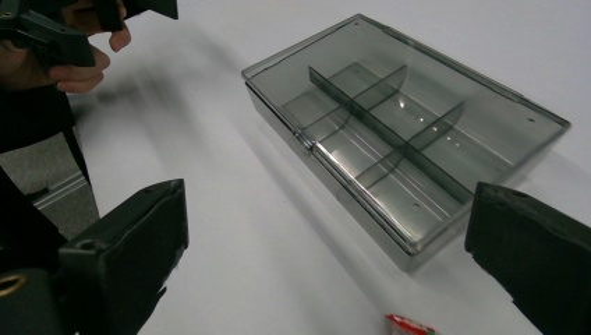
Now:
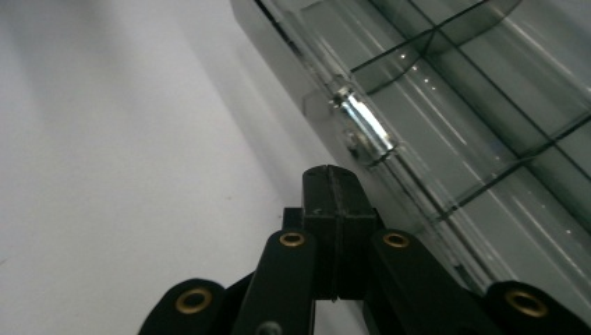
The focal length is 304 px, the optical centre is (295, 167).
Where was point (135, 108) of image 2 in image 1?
[209, 160]
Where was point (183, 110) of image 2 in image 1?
[232, 158]
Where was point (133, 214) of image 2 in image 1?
[211, 208]
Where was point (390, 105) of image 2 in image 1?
[338, 141]
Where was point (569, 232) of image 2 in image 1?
[432, 188]
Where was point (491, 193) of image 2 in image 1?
[392, 175]
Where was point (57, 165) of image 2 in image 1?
hidden
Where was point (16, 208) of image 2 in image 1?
hidden
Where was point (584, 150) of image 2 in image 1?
[440, 148]
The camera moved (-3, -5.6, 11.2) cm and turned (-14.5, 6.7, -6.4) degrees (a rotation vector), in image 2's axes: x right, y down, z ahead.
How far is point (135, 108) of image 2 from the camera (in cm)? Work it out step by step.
In image 1: (209, 160)
Lens distortion: small
With the camera's turn undone = (209, 160) rotated by (14.5, -6.7, 6.4) degrees = (170, 66)
Parallax in y = 66 − 108 = -42 px
Pixels from centre = 66 − 167 = -101 px
Depth = (focal length × move down − pixels from centre × move ahead) ÷ parallax = (304 × (-5.6) − (-101) × 11.2) ÷ (-42) = (-1702.4 − (-1131.2)) ÷ (-42) = -571.2 ÷ (-42) = 13.6 cm
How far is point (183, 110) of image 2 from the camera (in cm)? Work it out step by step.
In image 1: (232, 158)
Lens distortion: small
With the camera's turn undone = (232, 158) rotated by (14.5, -6.7, 6.4) degrees = (196, 67)
Parallax in y = 67 − 110 = -43 px
Pixels from centre = 67 − 167 = -100 px
Depth = (focal length × move down − pixels from centre × move ahead) ÷ parallax = (304 × (-5.6) − (-100) × 11.2) ÷ (-43) = (-1702.4 − (-1120)) ÷ (-43) = -582.4 ÷ (-43) = 13.5 cm
